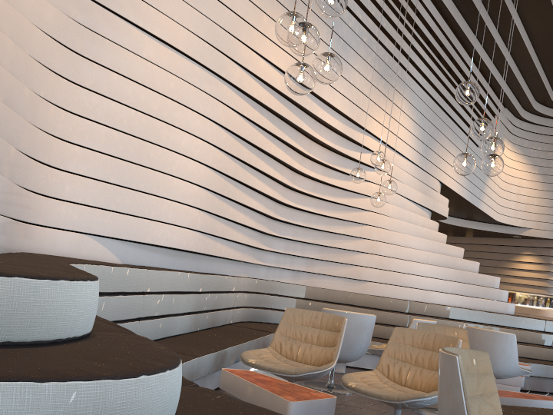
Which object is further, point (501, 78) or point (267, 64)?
point (501, 78)

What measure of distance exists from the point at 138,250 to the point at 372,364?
13.5 ft

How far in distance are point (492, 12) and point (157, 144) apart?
7.87m

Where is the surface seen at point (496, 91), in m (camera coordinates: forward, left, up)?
(13.81, -4.39, 2.28)

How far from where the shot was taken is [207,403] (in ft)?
6.98

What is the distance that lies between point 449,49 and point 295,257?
4698 millimetres

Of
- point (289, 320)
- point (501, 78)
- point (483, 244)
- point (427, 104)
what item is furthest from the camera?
point (483, 244)

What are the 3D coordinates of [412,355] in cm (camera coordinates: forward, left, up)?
(461, -94, -102)

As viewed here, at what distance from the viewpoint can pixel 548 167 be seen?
15690 mm

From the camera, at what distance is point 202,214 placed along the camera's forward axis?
574cm

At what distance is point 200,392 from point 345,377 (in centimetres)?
224

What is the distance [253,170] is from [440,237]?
14.8 feet

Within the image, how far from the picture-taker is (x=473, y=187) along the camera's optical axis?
1302 centimetres

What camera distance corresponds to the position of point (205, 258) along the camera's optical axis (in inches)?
253

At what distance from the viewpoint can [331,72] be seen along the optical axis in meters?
3.73

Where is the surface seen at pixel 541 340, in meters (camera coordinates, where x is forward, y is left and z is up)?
(9.17, -3.66, -1.83)

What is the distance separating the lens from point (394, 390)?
439cm

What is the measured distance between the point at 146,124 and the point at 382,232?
187 inches

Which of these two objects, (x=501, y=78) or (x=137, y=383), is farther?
(x=501, y=78)

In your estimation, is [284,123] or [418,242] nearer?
[284,123]

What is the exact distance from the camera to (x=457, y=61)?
37.5 feet

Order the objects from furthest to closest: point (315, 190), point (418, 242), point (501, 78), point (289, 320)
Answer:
point (501, 78)
point (418, 242)
point (315, 190)
point (289, 320)

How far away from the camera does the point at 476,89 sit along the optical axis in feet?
15.9
